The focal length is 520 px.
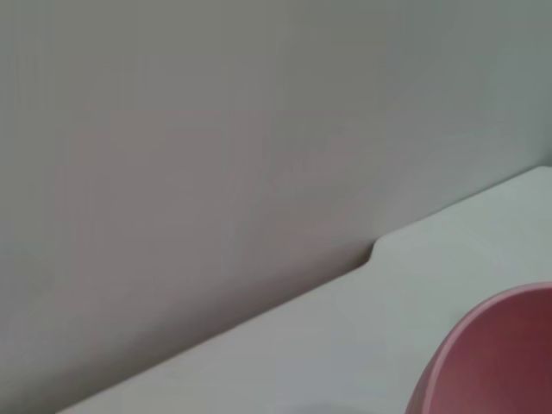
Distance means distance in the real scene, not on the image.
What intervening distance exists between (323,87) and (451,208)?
1.068 feet

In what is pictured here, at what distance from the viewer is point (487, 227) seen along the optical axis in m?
0.611

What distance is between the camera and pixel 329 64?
1.206 ft

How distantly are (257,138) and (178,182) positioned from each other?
64 millimetres

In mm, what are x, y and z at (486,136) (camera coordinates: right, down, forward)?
(245, -82, 599)

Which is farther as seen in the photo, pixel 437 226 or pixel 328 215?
pixel 437 226

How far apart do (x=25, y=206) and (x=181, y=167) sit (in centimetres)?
9.3

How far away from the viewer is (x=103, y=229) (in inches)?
12.56

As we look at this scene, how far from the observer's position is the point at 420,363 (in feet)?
1.399

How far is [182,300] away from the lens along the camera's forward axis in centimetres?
40.7

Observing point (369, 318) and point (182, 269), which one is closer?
point (182, 269)

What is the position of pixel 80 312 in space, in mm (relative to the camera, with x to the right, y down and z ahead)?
(-124, 68, 345)

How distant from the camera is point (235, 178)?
14.54 inches

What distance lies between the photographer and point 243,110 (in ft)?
1.113

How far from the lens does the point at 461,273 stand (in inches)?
20.96

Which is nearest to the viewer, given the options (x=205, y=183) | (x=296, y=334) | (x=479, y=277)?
(x=205, y=183)

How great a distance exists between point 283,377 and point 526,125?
1.523ft

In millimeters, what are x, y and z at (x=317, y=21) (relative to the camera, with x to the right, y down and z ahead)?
(30, -121, 339)

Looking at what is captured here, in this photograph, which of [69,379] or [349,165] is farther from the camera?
[349,165]

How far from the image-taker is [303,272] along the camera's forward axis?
502mm

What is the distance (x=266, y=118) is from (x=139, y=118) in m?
0.096

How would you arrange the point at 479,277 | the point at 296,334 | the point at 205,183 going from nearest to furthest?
the point at 205,183 → the point at 296,334 → the point at 479,277

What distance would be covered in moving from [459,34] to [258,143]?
0.217 meters
